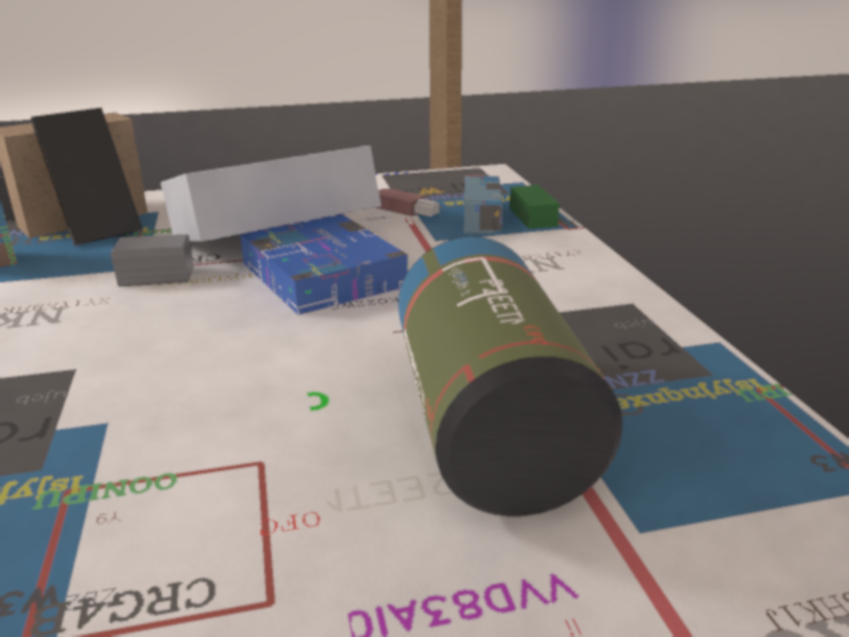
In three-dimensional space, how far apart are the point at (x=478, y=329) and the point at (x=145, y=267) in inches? ~11 inches
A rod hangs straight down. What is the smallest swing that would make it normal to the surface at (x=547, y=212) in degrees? ~90 degrees
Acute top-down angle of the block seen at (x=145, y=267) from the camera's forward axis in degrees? ~83 degrees
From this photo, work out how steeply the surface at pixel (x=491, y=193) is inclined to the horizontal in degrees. ~0 degrees
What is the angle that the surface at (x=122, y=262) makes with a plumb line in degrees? ~0 degrees
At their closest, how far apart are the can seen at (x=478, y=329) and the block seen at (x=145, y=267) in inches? ~7 inches
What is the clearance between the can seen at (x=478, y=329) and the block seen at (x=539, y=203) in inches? ~7 inches
